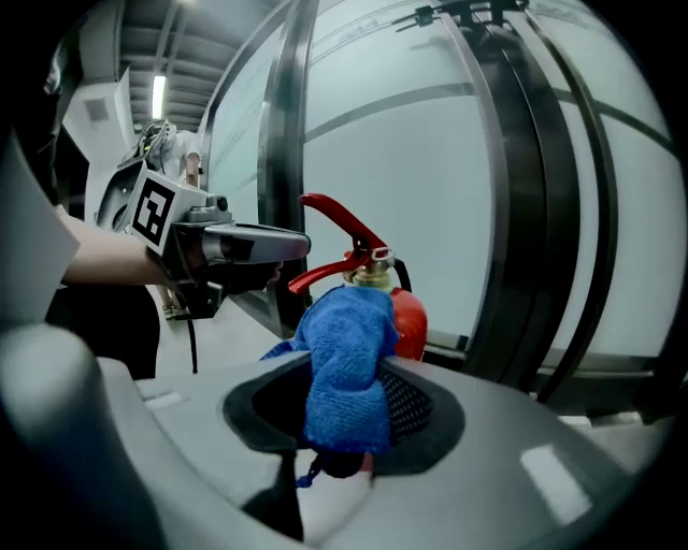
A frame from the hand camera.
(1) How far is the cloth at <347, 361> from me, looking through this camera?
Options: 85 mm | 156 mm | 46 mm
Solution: 85 mm
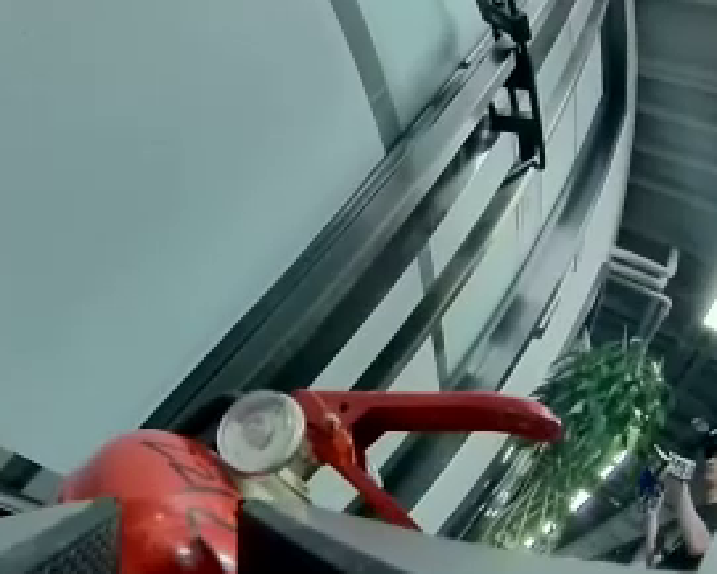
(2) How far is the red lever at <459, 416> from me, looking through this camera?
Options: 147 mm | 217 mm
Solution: 147 mm
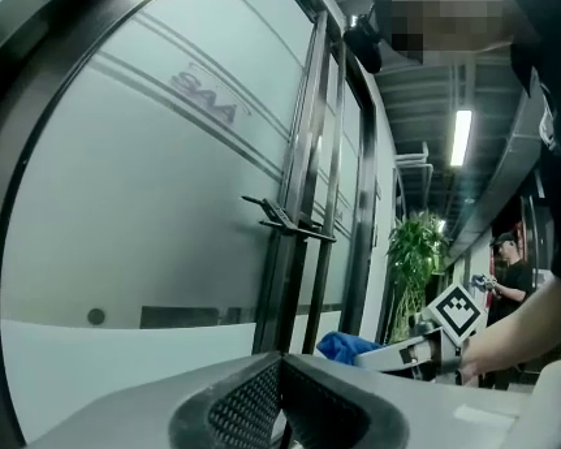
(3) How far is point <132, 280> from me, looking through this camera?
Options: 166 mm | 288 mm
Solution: 288 mm
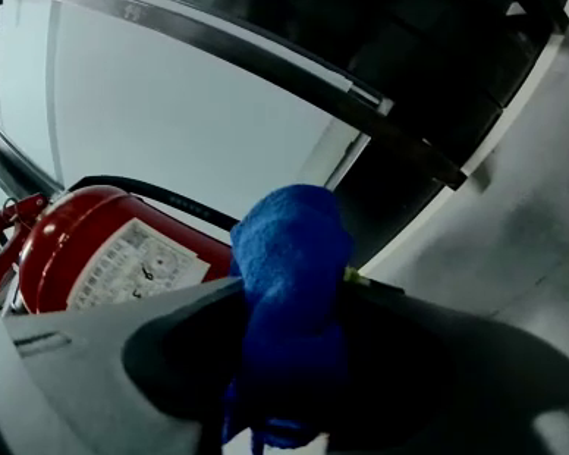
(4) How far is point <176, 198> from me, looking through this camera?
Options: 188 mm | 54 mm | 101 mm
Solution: 188 mm
